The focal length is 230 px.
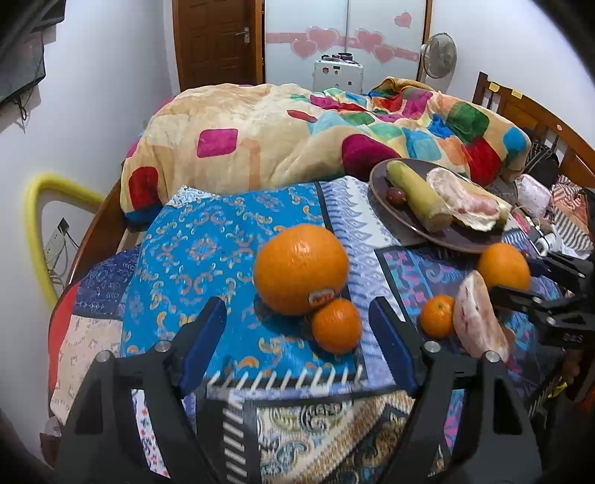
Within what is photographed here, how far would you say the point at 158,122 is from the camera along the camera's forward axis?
0.472 m

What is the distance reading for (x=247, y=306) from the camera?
0.165 metres

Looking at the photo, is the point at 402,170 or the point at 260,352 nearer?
the point at 260,352

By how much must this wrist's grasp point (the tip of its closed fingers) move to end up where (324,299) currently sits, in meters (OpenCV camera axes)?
(0.017, 0.002, 0.006)

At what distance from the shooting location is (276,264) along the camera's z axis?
13.2 centimetres

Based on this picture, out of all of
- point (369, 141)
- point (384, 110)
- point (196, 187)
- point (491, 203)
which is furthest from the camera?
point (384, 110)

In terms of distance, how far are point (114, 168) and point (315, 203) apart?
1553 mm

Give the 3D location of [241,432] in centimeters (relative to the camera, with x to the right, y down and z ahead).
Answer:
(-3.6, 12.0, 10.1)

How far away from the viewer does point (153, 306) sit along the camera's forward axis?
161 mm

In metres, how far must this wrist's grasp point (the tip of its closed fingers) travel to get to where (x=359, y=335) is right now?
0.048

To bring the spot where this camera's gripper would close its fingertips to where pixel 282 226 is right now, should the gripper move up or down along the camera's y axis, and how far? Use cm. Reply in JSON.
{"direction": "up", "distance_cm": 4.8}

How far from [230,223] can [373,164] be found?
1.004 ft

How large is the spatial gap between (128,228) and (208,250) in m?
0.450

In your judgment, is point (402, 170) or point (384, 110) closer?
point (402, 170)

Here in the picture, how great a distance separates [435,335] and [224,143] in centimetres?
48.2

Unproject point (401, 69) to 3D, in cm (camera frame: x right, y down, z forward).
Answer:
(94.9, -155.8, 150.0)

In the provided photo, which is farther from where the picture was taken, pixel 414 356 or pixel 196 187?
pixel 196 187

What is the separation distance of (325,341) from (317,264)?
4.9 cm

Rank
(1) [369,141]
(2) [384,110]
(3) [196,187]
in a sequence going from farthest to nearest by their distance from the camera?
(2) [384,110], (3) [196,187], (1) [369,141]

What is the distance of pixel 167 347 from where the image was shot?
0.065 metres

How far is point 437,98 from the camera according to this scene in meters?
0.598

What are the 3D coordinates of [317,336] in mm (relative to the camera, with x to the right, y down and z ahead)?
(12, 60, 133)

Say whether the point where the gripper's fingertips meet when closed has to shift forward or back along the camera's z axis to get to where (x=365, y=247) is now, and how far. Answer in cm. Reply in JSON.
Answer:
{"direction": "forward", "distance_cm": 8.1}

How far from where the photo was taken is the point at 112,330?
8.93 inches

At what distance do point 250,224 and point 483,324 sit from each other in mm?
221

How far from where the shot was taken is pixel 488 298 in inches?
4.70

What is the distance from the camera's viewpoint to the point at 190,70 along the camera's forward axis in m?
1.770
